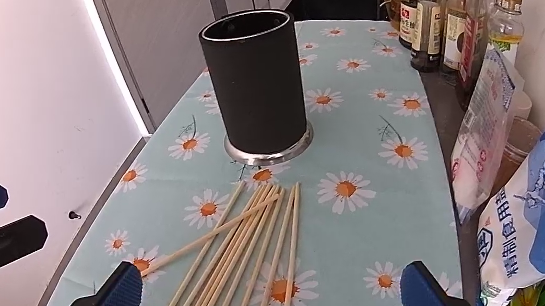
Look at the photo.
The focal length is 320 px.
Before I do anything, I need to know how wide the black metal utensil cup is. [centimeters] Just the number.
9.9
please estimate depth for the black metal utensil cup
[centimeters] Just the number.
30.1
